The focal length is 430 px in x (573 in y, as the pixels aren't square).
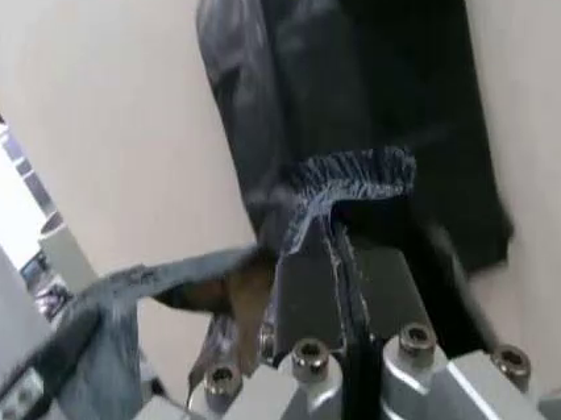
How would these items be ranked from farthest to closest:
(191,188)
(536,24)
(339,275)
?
(191,188) > (536,24) > (339,275)

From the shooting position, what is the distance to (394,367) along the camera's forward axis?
3.46 inches

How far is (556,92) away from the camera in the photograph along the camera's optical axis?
403mm

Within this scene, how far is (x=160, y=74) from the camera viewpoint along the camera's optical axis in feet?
1.876

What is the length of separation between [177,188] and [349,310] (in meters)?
0.569

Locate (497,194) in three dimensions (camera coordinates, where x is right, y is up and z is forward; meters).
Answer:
(0.221, 0.012, 0.434)

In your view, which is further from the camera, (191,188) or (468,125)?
(191,188)

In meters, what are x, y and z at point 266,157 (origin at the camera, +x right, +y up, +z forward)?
(-0.014, 0.042, 0.461)

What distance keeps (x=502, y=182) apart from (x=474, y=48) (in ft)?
0.371

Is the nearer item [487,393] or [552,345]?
[487,393]

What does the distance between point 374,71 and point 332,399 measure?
0.363 meters

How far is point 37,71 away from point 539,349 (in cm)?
75.1

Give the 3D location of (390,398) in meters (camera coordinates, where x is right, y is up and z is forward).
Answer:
(0.023, -0.030, 0.089)

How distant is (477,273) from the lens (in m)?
0.464

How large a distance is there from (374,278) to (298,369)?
0.116 ft

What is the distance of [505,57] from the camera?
1.340 feet

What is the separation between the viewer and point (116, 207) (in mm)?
716

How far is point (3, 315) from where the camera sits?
1.273 meters

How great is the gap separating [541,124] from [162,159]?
47.9cm

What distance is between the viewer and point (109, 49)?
0.584 m

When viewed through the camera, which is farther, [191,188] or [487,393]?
[191,188]

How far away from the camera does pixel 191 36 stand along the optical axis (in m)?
0.529

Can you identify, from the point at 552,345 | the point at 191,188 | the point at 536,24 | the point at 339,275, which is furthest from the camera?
the point at 191,188
